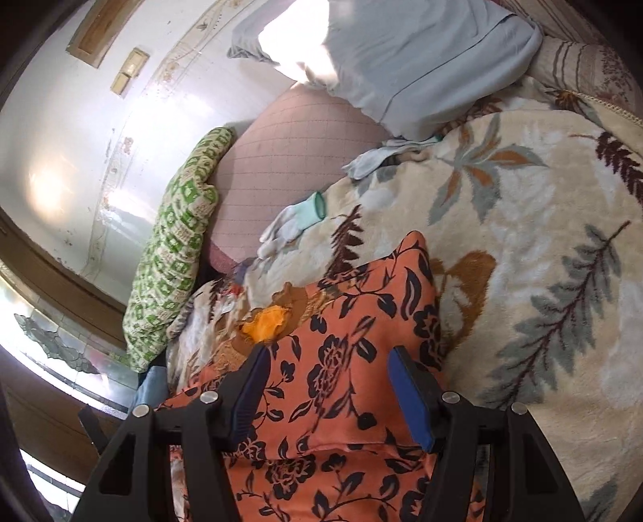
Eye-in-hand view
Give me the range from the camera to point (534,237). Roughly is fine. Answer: I'd say 0.15 m.
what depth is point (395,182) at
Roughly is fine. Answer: It's roughly 0.31 m from the lens.
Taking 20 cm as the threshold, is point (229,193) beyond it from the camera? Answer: yes
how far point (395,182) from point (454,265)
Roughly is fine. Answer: 0.16 m or so.
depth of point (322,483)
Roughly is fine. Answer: It's about 0.16 m away.
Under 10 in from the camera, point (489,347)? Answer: yes
